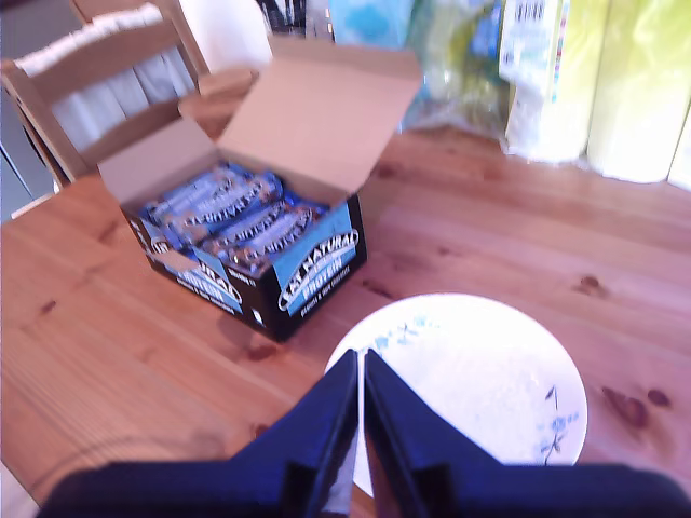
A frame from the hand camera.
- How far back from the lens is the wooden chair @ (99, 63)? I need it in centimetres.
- 81.8 centimetres
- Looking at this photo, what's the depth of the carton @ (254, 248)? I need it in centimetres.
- 49.1 centimetres
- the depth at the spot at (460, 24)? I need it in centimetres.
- 62.1 centimetres
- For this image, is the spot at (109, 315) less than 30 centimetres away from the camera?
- no
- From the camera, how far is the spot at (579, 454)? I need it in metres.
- 0.351 metres
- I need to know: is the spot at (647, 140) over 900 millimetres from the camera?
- no
